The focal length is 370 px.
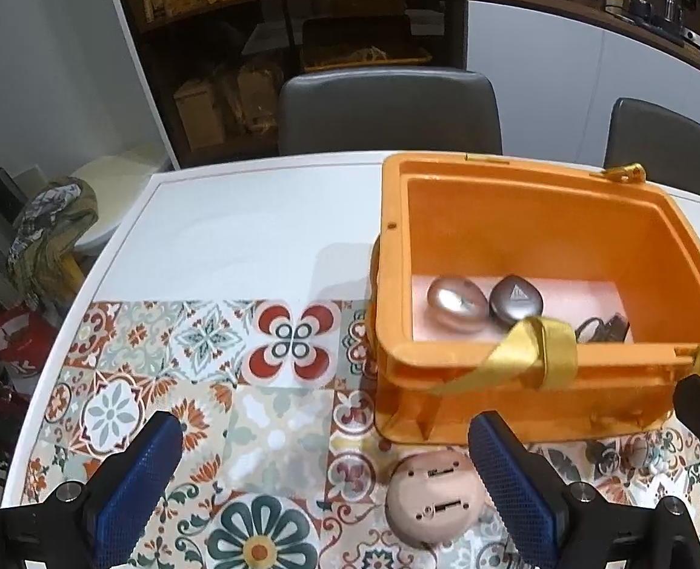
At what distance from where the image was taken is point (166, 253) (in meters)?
0.46

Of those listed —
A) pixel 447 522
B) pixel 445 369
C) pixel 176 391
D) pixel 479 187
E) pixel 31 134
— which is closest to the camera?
pixel 445 369

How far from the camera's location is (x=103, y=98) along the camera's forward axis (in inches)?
44.28

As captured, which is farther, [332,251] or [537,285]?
[332,251]

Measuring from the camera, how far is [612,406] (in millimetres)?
241

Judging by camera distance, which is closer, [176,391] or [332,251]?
[176,391]

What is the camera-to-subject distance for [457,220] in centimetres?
32.2

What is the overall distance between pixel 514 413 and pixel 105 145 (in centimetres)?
171.8

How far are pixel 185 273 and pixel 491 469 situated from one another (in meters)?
0.42

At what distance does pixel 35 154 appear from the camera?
1.22 metres

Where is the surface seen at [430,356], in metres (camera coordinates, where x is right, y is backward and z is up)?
(0.039, -0.175, -0.034)

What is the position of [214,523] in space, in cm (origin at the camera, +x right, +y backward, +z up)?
(-10.8, -24.4, -19.4)

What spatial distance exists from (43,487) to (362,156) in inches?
24.57

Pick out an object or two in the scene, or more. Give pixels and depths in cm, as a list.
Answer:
- silver egg-shaped case [456,302]: 32.6 cm
- dark grey case [513,299]: 32.4 cm
- pink two-part plug [434,497]: 22.3 cm
- orange box [560,185]: 28.3 cm

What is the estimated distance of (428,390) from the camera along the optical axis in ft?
0.62

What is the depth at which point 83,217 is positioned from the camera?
0.95 metres

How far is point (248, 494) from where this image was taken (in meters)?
0.26

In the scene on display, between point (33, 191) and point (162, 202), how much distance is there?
1.48 meters
